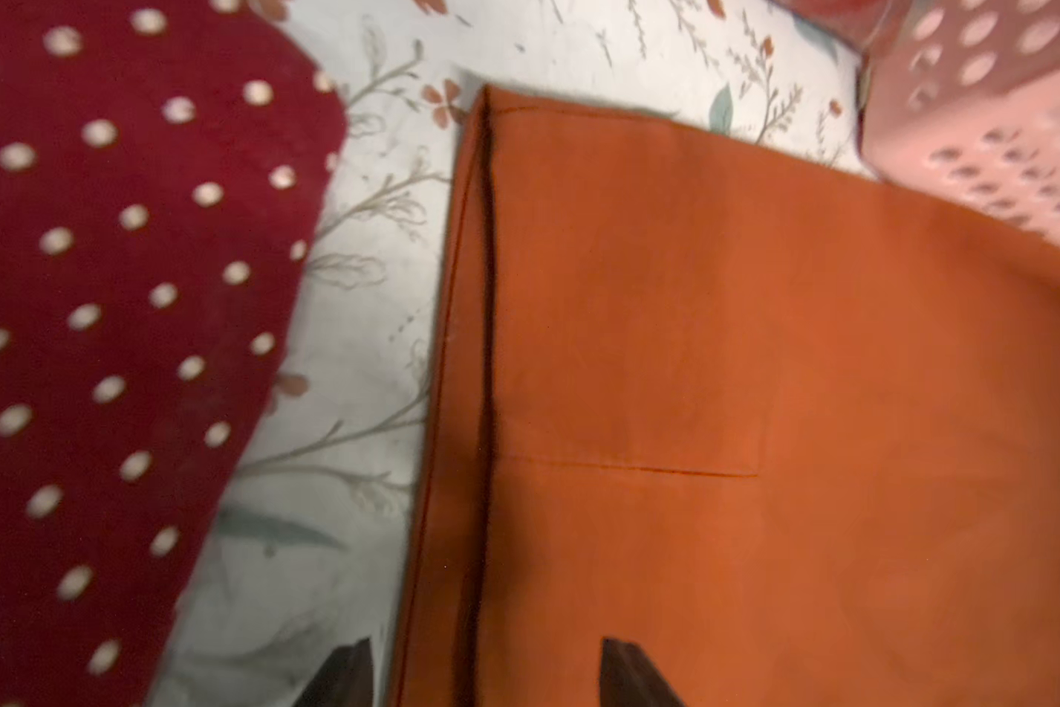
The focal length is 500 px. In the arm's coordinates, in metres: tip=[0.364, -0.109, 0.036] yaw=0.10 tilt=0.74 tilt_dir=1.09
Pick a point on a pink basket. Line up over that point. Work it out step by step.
Pink basket: pixel (1032, 94)
Spot straight below the gripper: (438, 633)
Offset right in the image ≈ 0.176 m
Offset up in the image ≈ 0.142 m
Image right, in the arm's axes = (cos(yaw), sin(yaw)) = (cos(0.10), sin(0.10)) = (0.995, 0.100)
Image up, in the arm's axes = (-sin(yaw), cos(yaw)) = (-0.100, 0.995)
Move = offset right · image right + offset up · image up = 0.176 · (0.995, 0.100) + 0.142 · (-0.100, 0.995) = (0.161, 0.159) m
Target = tip + move = (0.364, -0.109) + (0.161, 0.159) = (0.525, 0.050) m
Distance to move = √(0.161² + 0.159²) = 0.226 m
Lined up already (within 0.02 m)? 0.226 ≥ 0.02, so no
